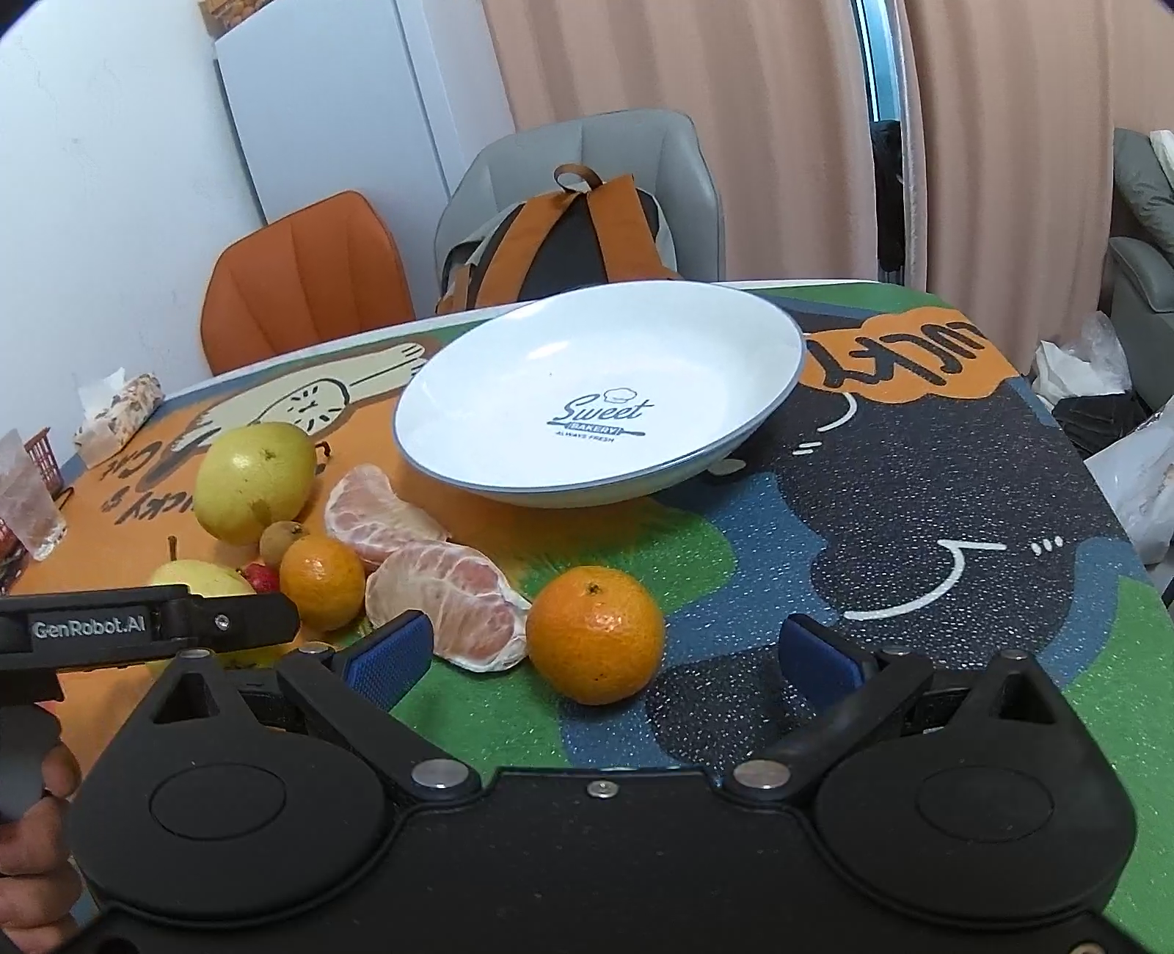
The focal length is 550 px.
### If paper is unrolled rightward across the image from beyond both, which of the small orange at (593, 624) or the small brown fruit at (279, 534) vanishes under it second?
(A) the small brown fruit
(B) the small orange
B

### If this photo were mirrored left-to-right, would the small orange at (593, 624) appear on the left or right of the small brown fruit at (279, 534)?
(A) left
(B) right
A

### If the small orange at (593, 624) were put where the small brown fruit at (279, 534) is and the small brown fruit at (279, 534) where the small orange at (593, 624) is, would the small brown fruit at (279, 534) be moving toward the camera?
(A) yes
(B) no
A

